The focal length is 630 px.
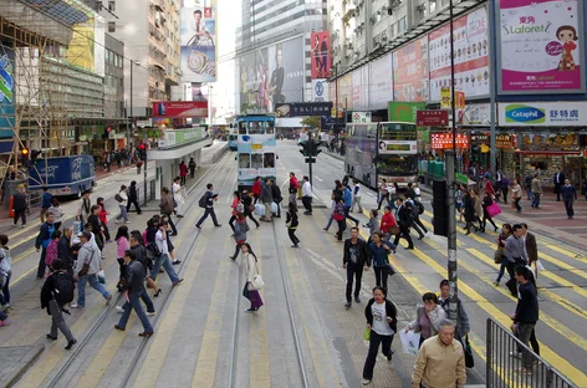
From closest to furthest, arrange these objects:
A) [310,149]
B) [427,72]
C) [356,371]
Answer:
[356,371] → [310,149] → [427,72]

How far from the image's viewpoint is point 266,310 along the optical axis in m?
12.3

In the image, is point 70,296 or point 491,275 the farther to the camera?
point 491,275

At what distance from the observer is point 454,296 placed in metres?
8.94

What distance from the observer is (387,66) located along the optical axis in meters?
59.4

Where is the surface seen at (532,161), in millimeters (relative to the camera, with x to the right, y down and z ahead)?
(14039, -1933, 36451)

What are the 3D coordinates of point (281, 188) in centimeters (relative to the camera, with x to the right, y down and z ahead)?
(-68, -33, 3631)

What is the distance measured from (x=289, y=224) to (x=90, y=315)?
7710 millimetres

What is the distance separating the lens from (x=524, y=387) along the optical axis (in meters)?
7.03

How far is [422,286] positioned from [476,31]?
27.7 m

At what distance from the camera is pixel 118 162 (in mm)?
55771

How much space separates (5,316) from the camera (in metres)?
11.4

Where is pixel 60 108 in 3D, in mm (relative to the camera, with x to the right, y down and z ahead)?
(-14173, -5186, 38584)

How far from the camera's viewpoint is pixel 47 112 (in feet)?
125

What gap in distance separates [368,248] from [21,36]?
27.7 meters

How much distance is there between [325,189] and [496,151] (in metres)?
11.0

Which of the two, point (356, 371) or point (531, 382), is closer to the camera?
point (531, 382)

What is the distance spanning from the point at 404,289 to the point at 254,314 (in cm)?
377

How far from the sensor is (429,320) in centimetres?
802

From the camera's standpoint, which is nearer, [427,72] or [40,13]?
[40,13]

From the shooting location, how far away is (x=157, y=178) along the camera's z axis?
30800 mm

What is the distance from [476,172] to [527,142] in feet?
10.9

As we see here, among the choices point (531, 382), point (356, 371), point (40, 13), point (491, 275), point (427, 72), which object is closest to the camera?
point (531, 382)
